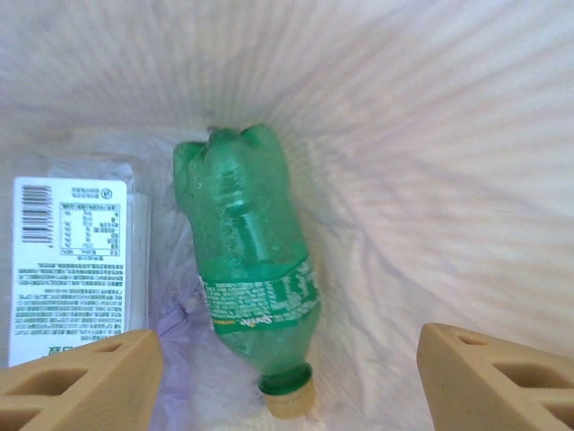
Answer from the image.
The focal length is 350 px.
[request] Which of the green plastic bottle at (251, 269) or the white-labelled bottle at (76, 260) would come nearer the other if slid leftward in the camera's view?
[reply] The green plastic bottle
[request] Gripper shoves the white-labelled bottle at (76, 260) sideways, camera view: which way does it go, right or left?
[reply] Left
